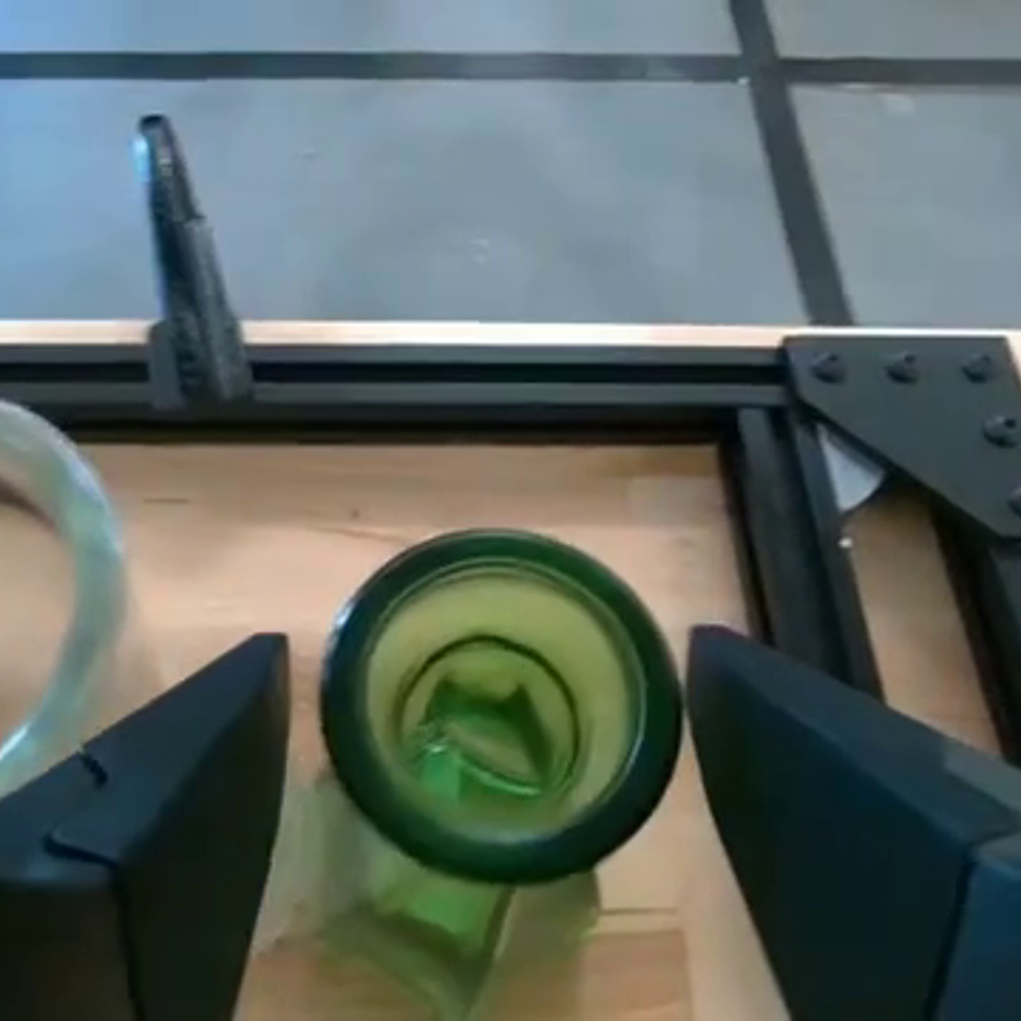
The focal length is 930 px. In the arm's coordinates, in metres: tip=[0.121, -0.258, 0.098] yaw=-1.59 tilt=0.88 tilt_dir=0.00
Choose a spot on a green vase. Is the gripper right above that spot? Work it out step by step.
Green vase: at (494, 707)
Spot straight below the gripper: (496, 667)
Error right in the picture ≈ -0.001 m
Error up in the picture ≈ -0.003 m
Picture right, in the arm's axes = (cos(yaw), sin(yaw)) = (cos(-1.59), sin(-1.59)) = (-0.019, -1.000)
Picture up, in the arm's axes = (-sin(yaw), cos(yaw)) = (1.000, -0.019)
Move = error right × picture right + error up × picture up = -0.001 × (-0.019, -1.000) + (-0.003) × (1.000, -0.019) = (-0.003, 0.001) m
Target = tip + move = (0.121, -0.258) + (-0.003, 0.001) = (0.118, -0.257) m
Distance to move = √((-0.003)² + 0.001²) = 0.003 m
Lined up (within 0.02 m)? 0.003 < 0.02, so yes
